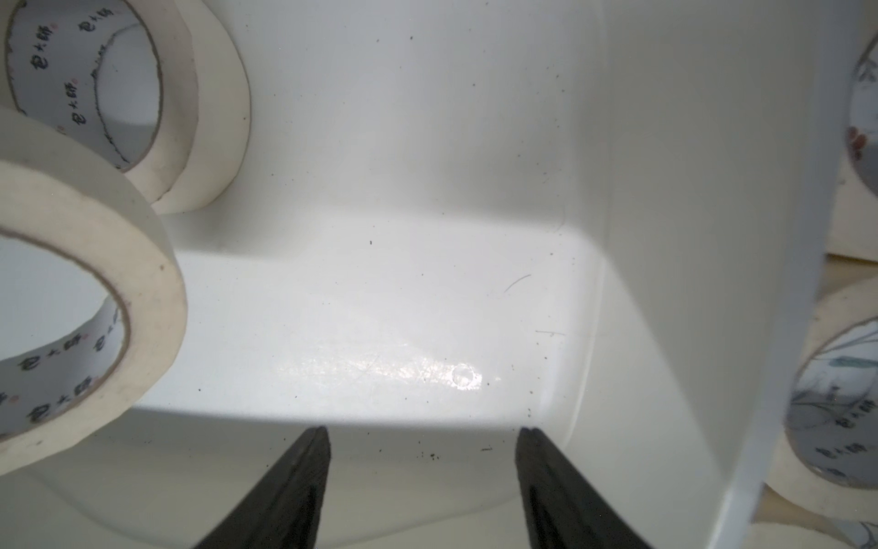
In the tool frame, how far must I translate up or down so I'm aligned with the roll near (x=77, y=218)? Up: 6.5 centimetres
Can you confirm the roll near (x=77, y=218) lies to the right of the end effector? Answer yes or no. No
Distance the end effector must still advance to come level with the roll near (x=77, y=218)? About 0.9 centimetres
